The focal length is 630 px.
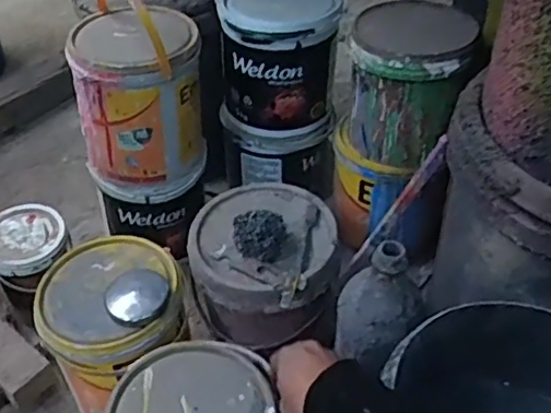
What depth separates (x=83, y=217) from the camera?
113.3cm

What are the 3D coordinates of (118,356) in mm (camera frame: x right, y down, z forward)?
(-180, 173, 720)

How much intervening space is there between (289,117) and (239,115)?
0.084 meters

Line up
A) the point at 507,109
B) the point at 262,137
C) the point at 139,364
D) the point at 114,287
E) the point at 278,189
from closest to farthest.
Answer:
the point at 507,109 < the point at 139,364 < the point at 114,287 < the point at 278,189 < the point at 262,137

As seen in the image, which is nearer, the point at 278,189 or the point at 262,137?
the point at 278,189

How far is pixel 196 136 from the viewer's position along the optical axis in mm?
934

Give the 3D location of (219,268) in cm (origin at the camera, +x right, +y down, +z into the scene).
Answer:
(-7.0, 7.6, 78.2)

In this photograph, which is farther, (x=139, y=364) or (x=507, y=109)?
(x=139, y=364)

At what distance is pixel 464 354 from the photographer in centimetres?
68.2

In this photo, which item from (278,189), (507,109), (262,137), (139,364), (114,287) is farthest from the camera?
(262,137)

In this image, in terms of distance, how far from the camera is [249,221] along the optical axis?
76.8cm

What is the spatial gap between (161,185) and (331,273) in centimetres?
28.1

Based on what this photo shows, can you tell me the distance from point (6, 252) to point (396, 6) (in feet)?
2.211

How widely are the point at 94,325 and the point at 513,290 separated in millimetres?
465

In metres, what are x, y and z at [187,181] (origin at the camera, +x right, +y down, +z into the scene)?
(-0.134, -0.037, 0.949)

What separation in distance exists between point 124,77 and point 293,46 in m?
0.236

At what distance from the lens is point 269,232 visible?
759 millimetres

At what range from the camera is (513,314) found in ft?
2.218

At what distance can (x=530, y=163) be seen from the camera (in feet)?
2.048

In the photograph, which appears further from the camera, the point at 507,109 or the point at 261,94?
the point at 261,94

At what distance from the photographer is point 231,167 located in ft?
3.697

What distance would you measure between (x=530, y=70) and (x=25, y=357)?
0.702 meters

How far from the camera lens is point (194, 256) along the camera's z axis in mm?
806
